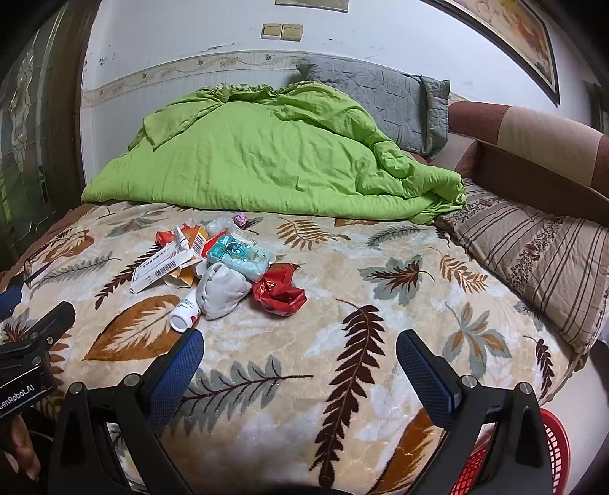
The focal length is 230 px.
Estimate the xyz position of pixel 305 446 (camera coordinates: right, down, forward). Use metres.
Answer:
(0.004, 0.160, 0.158)

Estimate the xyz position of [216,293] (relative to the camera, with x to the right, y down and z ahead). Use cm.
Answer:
(-9.5, 3.4, 25.0)

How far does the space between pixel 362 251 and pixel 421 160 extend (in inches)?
25.75

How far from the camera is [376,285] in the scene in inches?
14.33

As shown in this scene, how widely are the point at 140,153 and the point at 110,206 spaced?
0.194 m

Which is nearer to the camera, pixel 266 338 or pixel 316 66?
pixel 266 338

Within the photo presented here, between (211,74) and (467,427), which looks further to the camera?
(211,74)

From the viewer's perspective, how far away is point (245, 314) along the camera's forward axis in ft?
0.945

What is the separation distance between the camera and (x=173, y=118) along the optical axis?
1.882 ft

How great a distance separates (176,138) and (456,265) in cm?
83.4

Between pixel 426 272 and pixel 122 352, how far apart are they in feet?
1.603

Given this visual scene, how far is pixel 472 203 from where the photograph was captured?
1.867 ft

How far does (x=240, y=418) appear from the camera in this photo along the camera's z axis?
172 millimetres

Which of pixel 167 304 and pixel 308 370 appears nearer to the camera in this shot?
pixel 308 370

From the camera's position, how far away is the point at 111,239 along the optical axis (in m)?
0.389

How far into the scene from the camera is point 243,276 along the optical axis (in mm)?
281

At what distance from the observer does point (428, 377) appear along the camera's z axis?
75 mm
